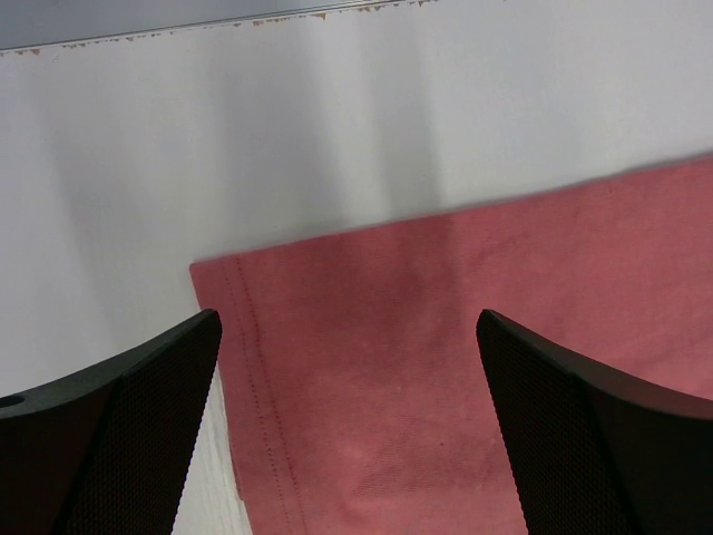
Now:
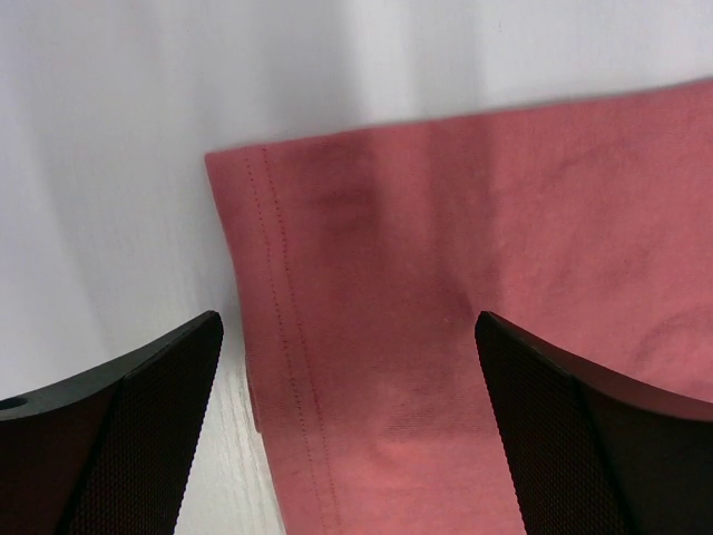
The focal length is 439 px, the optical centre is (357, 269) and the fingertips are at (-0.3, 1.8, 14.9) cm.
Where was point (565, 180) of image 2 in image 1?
[484, 266]
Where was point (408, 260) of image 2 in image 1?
[364, 339]
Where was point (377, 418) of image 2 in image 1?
[345, 480]
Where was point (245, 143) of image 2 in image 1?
[222, 254]
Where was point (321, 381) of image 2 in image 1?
[294, 450]
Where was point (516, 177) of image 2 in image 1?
[446, 266]
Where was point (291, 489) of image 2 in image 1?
out of view
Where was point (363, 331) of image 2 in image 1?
[329, 403]
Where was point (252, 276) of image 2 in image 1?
[230, 363]
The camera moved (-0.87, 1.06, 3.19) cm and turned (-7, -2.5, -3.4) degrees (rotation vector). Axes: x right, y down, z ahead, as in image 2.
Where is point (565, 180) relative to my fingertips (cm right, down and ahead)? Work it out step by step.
Same point in image 1: (484, 266)
Lens distortion: small
Without the rotation = (484, 266) rotated by (7, 2.5, 3.4) degrees = (508, 220)
Disparity in x = 508 - 565 = -57 px
Pixels from centre = 508 - 357 = 151 px
Depth = (focal length × move right - pixels from centre × move ahead) / disparity = (439 × (-0.87) - 151 × 3.19) / (-57) = (-381.93 - 481.69) / (-57) = -863.62 / (-57) = 15.2 cm
Right of the camera = (x - centre x) × depth / focal length = (565 - 357) × 15.2 / 439 = 7.2 cm
Down from the camera = (y - centre y) × depth / focal length = (180 - 269) × 15.2 / 439 = -3.1 cm
Offset = (right, down, depth) - fingertips = (7.2, -3.1, 15.2) - (-0.3, 1.8, 14.9) = (7.5, -4.9, 0.3) cm
Is that point where the fingertips would close? no
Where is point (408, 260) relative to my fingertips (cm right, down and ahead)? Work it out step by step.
Same point in image 1: (364, 339)
Lens distortion: small
Without the rotation = (364, 339) rotated by (7, 2.5, 3.4) degrees = (380, 286)
Disparity in x = 380 - 408 = -28 px
Pixels from centre = 380 - 357 = 23 px
Depth = (focal length × move right - pixels from centre × move ahead) / disparity = (439 × (-0.87) - 23 × 3.19) / (-28) = (-381.93 - 73.37) / (-28) = -455.3 / (-28) = 16.3 cm
Right of the camera = (x - centre x) × depth / focal length = (408 - 357) × 16.3 / 439 = 1.9 cm
Down from the camera = (y - centre y) × depth / focal length = (260 - 269) × 16.3 / 439 = -0.3 cm
Offset = (right, down, depth) - fingertips = (1.9, -0.3, 16.3) - (-0.3, 1.8, 14.9) = (2.2, -2.1, 1.4) cm
Is that point where the fingertips would close? no
